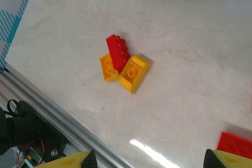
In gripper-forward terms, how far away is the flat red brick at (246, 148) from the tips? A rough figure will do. ~111 millimetres
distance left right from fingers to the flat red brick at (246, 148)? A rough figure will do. right 119 millimetres
